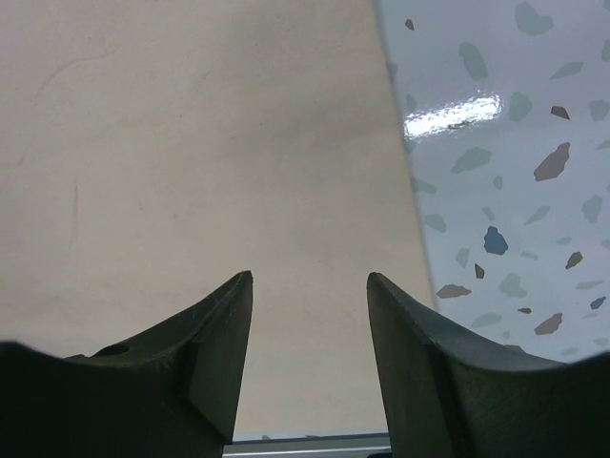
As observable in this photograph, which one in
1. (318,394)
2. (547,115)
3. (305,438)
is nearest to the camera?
(547,115)

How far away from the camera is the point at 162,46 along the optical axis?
0.18 m

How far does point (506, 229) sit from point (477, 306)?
0.06 m

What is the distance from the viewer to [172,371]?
6.3cm

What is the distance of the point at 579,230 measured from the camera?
212mm

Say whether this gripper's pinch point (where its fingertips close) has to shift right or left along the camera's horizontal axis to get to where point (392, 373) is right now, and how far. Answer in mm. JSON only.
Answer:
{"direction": "right", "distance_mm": 23}

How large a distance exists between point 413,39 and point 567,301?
19.1 centimetres

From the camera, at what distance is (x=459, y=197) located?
0.21 meters

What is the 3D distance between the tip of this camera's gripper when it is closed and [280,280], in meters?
0.11

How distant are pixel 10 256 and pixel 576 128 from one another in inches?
14.70

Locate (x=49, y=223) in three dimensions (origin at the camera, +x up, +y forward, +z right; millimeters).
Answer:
(8, 253, -180)

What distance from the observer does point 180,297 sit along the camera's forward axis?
27.7 centimetres

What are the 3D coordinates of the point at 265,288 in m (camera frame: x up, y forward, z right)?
(-0.037, 0.263, -0.033)

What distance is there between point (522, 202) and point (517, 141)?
0.04 m

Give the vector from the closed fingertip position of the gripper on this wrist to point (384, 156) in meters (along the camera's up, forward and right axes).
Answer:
(0.060, 0.054, 0.040)

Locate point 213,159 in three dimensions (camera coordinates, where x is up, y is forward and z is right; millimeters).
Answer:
(43, 215, -57)

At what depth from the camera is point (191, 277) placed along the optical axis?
265mm

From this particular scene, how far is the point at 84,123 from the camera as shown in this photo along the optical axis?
211 millimetres

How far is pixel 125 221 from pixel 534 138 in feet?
0.81

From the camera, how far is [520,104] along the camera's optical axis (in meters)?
0.18

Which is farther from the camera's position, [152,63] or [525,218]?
[525,218]

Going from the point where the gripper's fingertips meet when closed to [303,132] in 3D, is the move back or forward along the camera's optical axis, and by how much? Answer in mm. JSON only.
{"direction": "forward", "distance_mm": 51}

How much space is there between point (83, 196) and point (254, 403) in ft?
0.73

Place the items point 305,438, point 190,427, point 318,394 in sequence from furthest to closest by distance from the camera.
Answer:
point 305,438, point 318,394, point 190,427

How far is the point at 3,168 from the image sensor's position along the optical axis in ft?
0.77

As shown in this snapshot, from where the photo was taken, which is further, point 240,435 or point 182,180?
point 240,435

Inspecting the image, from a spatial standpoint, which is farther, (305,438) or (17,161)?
(305,438)
